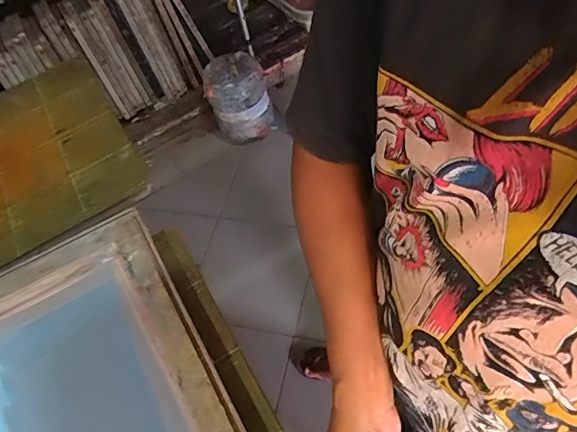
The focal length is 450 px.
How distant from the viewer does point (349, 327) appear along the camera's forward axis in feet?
1.340

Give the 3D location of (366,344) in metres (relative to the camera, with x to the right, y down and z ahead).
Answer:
(0.069, 0.115, 0.406)

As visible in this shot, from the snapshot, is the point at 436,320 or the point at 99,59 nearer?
the point at 436,320

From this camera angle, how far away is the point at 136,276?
54.2 cm

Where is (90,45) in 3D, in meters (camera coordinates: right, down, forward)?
(-0.705, -0.607, 1.611)

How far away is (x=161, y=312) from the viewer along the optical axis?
1.679ft

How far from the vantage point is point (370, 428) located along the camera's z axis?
0.387 metres

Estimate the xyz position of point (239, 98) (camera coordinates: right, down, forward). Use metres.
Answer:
(-0.183, -0.435, 1.682)

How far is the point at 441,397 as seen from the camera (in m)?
0.362

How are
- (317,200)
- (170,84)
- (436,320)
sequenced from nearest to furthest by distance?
(436,320), (317,200), (170,84)

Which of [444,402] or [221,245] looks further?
[221,245]

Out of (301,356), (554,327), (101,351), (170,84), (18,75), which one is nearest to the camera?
(554,327)

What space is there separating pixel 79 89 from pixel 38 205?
277 millimetres

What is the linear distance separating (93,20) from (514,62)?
5.523 feet

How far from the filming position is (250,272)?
1697 mm

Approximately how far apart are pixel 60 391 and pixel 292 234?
51.42 inches

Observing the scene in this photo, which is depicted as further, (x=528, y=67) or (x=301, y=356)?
(x=301, y=356)

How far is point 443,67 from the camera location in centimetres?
24.1

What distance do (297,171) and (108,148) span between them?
495mm

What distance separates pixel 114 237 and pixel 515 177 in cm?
48.2

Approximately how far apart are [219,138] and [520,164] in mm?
1719

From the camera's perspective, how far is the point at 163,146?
6.123 ft

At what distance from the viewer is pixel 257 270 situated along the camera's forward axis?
1708 mm
